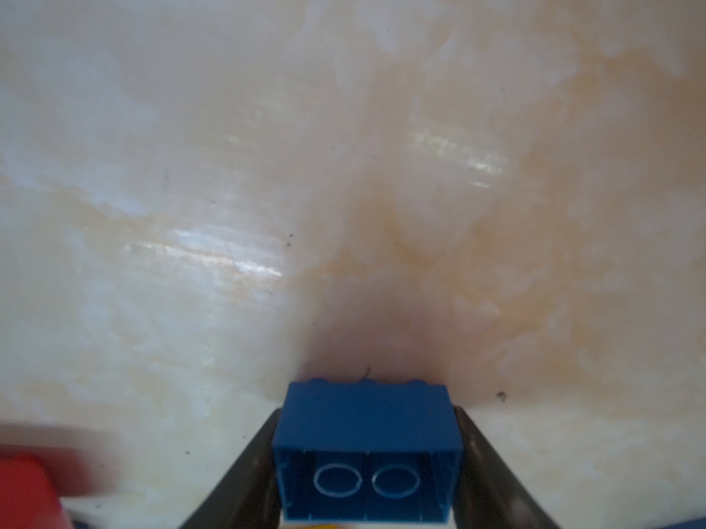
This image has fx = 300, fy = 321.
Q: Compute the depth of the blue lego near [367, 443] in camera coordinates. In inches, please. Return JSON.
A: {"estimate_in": 3.0}
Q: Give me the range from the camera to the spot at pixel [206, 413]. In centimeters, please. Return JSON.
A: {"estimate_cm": 10.7}
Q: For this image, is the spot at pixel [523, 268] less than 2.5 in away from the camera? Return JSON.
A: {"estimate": false}
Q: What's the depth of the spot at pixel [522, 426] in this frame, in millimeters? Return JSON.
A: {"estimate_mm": 105}
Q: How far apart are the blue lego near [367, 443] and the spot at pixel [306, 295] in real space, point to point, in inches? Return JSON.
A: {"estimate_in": 1.5}
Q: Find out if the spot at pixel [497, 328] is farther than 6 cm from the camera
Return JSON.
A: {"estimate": true}
